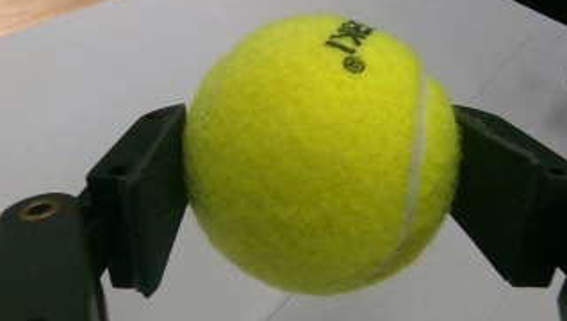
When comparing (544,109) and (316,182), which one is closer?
(316,182)

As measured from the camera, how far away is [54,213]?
7.2 centimetres

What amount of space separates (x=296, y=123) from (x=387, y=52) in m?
0.023

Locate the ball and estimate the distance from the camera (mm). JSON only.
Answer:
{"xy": [318, 152], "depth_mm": 61}

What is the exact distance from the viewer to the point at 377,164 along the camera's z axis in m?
0.062

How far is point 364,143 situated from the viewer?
0.061 meters

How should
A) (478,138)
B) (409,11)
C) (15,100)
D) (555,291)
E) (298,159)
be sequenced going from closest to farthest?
(298,159), (478,138), (555,291), (15,100), (409,11)

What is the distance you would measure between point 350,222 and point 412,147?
0.053 feet

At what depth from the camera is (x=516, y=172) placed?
0.259ft

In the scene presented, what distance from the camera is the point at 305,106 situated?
0.062m

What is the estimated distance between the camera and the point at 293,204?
0.208 ft

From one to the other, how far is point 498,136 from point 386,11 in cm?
36.1

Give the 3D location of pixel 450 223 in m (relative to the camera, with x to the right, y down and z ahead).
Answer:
(0.110, 0.042, 0.251)

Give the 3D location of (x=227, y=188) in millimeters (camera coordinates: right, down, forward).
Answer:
(-10, 5, 68)

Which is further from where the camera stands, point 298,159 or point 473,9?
point 473,9

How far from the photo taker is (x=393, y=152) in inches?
2.46

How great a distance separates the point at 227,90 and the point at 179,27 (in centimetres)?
30.7

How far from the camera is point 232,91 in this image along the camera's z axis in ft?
0.221
